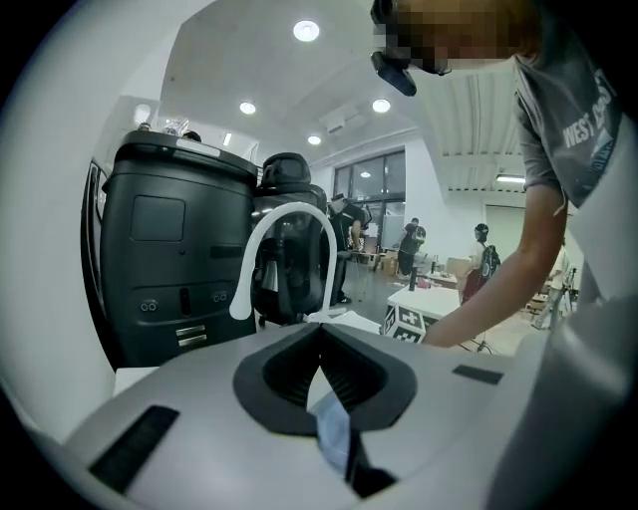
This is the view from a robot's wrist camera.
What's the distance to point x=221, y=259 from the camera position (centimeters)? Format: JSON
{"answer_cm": 46.2}
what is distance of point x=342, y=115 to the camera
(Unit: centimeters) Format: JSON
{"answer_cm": 371.4}
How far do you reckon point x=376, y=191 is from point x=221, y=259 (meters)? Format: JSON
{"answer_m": 5.991}
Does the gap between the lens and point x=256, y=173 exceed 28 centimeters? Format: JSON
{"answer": true}
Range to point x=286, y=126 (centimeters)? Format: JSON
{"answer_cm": 444.2}
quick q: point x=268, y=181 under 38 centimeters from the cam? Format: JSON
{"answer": false}
